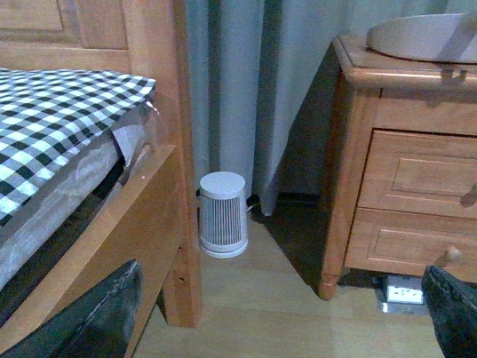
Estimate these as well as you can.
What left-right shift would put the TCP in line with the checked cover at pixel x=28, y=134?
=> 6.9 inches to the left, roughly.
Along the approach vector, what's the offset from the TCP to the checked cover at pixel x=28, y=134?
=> 7.0 inches forward.
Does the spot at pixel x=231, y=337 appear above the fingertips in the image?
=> No.
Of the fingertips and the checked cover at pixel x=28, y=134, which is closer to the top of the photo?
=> The checked cover at pixel x=28, y=134 is closer to the top edge than the fingertips.
